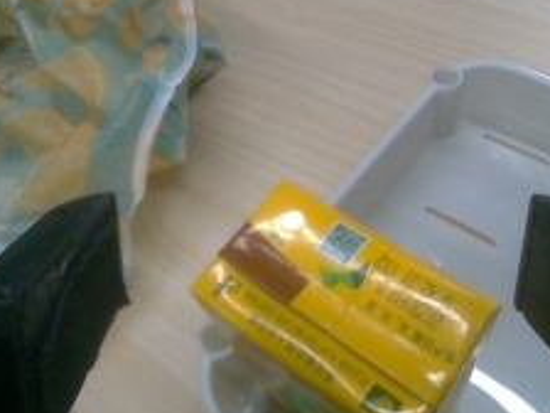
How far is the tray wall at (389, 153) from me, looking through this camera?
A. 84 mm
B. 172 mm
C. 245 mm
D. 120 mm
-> C
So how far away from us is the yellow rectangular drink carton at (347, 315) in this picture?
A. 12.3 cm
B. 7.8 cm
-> A
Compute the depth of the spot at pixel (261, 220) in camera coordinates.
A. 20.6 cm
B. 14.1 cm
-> B
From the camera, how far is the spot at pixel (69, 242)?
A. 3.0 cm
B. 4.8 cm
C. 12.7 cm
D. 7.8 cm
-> D
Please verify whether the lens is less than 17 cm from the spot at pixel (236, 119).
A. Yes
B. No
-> B
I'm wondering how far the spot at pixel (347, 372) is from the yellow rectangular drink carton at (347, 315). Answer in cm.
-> 1.3 cm.
